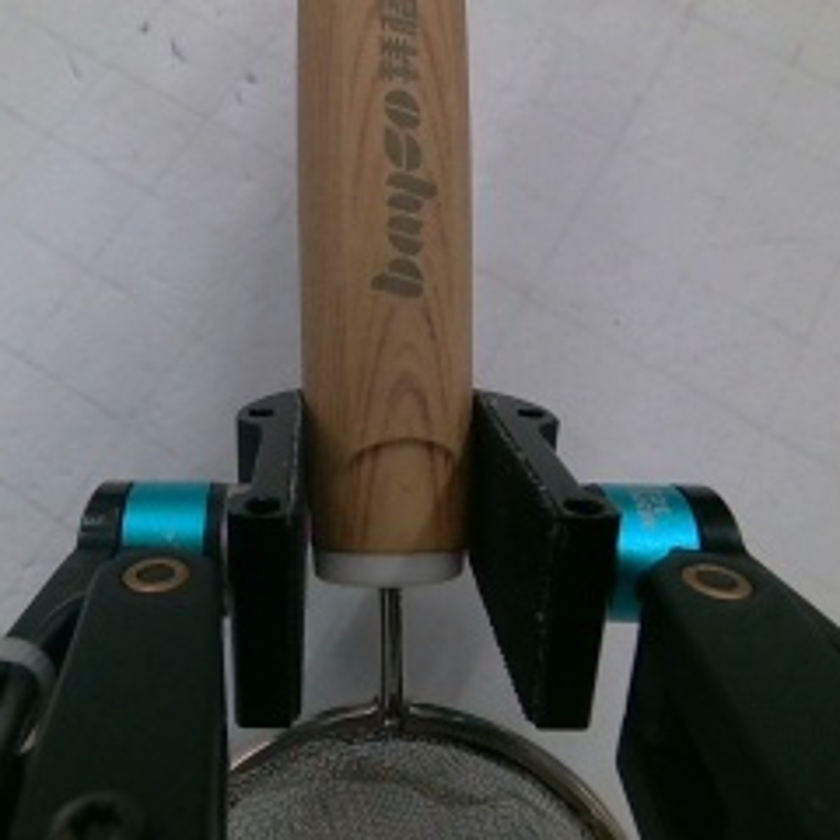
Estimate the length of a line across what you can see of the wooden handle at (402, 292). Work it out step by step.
Real size ~ 2.0 cm
Endpoints: (302, 292), (470, 292)
Apparent size = 470 - 302 = 168 px
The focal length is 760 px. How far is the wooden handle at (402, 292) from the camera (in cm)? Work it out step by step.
Depth = focal length * real size / apparent size = 760 * 2.0 / 168 = 9.0 cm
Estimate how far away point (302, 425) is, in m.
0.091
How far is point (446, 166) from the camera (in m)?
0.088
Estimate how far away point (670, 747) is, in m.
0.065
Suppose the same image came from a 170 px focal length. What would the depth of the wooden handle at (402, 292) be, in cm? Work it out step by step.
Depth = focal length * real size / apparent size = 170 * 2.0 / 168 = 2.0 cm
